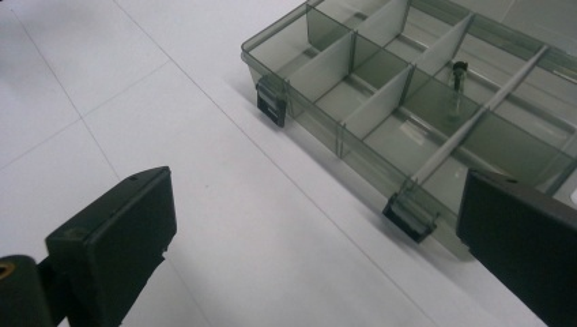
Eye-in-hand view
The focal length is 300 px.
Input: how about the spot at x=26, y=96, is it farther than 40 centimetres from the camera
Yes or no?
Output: no
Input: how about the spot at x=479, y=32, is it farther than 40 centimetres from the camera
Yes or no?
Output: no
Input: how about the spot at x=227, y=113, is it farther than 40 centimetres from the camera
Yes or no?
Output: no
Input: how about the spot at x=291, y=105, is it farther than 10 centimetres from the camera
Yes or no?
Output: yes
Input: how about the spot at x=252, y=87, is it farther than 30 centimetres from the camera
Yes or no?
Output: no
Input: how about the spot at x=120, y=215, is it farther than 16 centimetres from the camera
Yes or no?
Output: no
